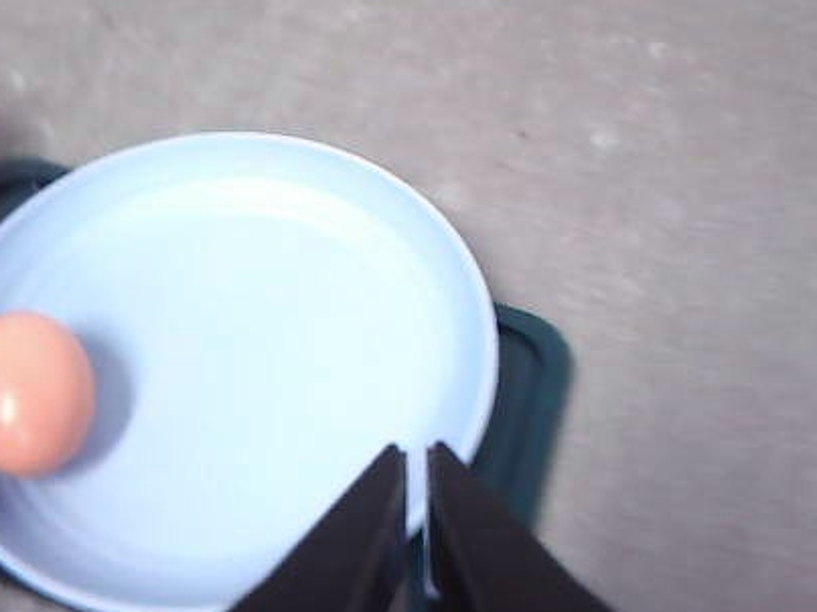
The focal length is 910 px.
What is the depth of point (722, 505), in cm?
33.8
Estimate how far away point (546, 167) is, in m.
0.443
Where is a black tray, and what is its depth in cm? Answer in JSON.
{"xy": [528, 377], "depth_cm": 36.1}
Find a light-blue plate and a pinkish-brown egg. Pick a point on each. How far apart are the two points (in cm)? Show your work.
Light-blue plate: at (276, 355), depth ≈ 35.4 cm
Pinkish-brown egg: at (23, 394), depth ≈ 29.5 cm
Difference in the image plane ≈ 7.2 cm
Depth difference = 35.4 - 29.5 = 5.9 cm
Straight-line distance = √(difference in the image plane² + depth difference²) = √(7.2² + 5.9²) = 9.3 cm
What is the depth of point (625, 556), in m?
0.322
